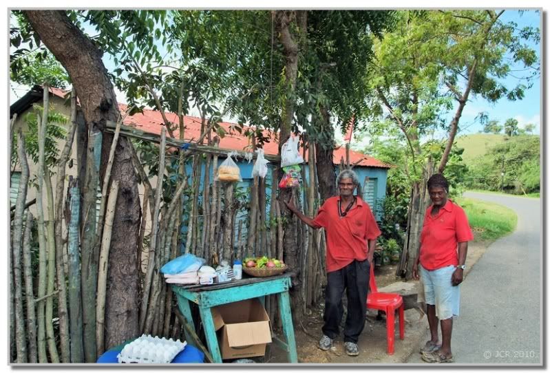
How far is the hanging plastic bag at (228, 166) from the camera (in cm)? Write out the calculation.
Edge pixels: (229, 153), (229, 182)
Actual span ≈ 24.8 cm
Span in the image = 182 − 153 = 29 px
Focal length ≈ 390 px
Distance = focal length × actual span ÷ span in the image = 390 × 24.8 ÷ 29 = 333.5 cm
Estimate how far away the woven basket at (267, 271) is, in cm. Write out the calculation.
Edge pixels: (242, 270), (286, 268)
Actual span ≈ 36.1 cm
Span in the image = √((286 − 242)² + (270 − 268)²) = 44 px
Distance = focal length × actual span ÷ span in the image = 390 × 36.1 ÷ 44 = 320.0 cm
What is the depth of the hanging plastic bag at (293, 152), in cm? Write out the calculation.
Edge pixels: (292, 134), (292, 165)
Actual span ≈ 30.3 cm
Span in the image = 165 − 134 = 31 px
Distance = focal length × actual span ÷ span in the image = 390 × 30.3 ÷ 31 = 381.2 cm
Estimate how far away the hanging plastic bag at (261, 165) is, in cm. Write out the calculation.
Edge pixels: (260, 148), (254, 177)
Actual span ≈ 27.1 cm
Span in the image = √((260 − 254)² + (177 − 148)²) = 30 px
Distance = focal length × actual span ÷ span in the image = 390 × 27.1 ÷ 30 = 352.3 cm
